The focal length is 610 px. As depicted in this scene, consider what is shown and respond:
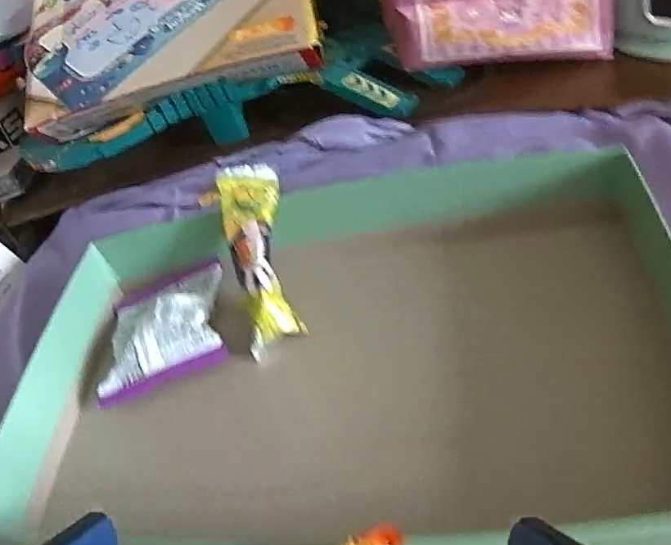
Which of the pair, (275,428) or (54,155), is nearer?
(275,428)

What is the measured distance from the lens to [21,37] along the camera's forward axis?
0.69m

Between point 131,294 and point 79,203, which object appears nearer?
point 131,294

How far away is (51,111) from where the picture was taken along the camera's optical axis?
0.57m

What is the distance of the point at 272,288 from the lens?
36.8 centimetres

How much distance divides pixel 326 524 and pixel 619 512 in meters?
0.14

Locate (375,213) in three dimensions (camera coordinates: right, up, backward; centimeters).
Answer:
(2.6, 3.9, -39.6)

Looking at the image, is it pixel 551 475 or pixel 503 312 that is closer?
pixel 551 475

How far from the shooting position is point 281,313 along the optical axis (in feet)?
1.20

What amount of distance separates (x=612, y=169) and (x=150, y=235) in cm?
31.7

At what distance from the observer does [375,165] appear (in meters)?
0.50

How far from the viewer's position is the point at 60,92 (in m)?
0.57

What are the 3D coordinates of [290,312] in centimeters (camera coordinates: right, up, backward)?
(-2.7, -2.4, -37.0)

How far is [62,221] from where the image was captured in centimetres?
62.1

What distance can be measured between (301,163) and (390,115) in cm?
9.2

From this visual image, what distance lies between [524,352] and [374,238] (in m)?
0.13

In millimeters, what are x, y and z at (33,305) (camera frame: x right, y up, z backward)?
(-274, -22, -507)

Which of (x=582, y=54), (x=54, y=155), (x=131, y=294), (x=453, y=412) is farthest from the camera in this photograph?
(x=54, y=155)

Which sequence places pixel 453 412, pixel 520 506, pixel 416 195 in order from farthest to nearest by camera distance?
1. pixel 416 195
2. pixel 453 412
3. pixel 520 506

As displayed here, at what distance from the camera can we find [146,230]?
0.42 m

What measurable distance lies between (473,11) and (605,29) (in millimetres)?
140

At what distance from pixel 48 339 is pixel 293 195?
187 mm

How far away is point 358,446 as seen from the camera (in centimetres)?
30.2
